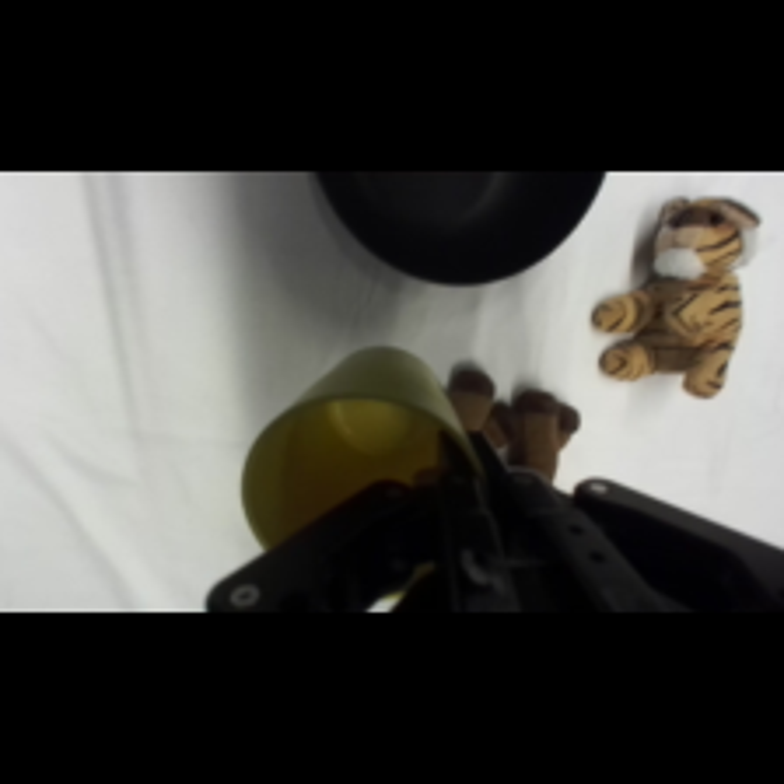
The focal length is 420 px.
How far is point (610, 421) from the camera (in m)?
0.37
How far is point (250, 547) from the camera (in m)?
0.34
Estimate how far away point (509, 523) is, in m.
0.11
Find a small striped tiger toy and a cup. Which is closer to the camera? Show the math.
Small striped tiger toy: pixel (680, 299), depth ≈ 28.2 cm
Cup: pixel (341, 460), depth ≈ 19.5 cm
Depths: 19.5 < 28.2
Closer to the camera: cup
